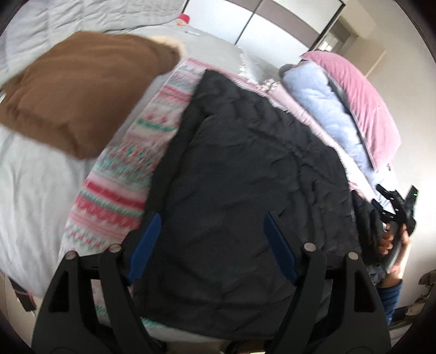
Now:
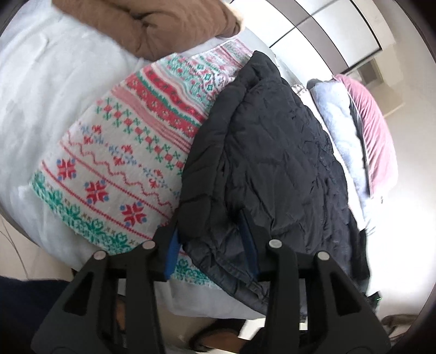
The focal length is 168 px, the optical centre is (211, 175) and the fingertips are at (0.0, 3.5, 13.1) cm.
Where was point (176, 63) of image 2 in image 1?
[108, 161]
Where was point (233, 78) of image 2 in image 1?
[176, 129]
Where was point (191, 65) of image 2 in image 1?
[121, 154]
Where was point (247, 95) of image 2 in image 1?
[185, 156]
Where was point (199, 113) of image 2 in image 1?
[142, 199]
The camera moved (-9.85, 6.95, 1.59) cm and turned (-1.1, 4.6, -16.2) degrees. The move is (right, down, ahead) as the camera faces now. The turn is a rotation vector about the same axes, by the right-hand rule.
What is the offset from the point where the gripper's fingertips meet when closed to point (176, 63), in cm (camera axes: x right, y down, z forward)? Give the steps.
Same point in image 1: (108, 161)
Lens distortion: too large to triangulate
Depth: about 17.0 cm
Right of the camera: about -4.4 cm
Down from the camera: about -13.7 cm
Offset = (right, down, depth) - fingertips = (-4.4, -13.7, 17.0) - (0.0, 3.5, 13.1) = (-4.4, -17.2, 3.9) cm
Would the fingertips close on that exact spot? no
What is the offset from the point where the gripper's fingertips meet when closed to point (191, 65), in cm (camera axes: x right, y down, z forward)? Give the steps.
Same point in image 1: (121, 154)
Lens distortion: too large to triangulate
Depth: about 19.1 cm
Right of the camera: about -2.7 cm
Down from the camera: about -14.8 cm
Offset = (right, down, depth) - fingertips = (-2.7, -14.8, 19.1) - (0.0, 3.5, 13.1) = (-2.7, -18.3, 6.0) cm
Would the fingertips close on that exact spot? no
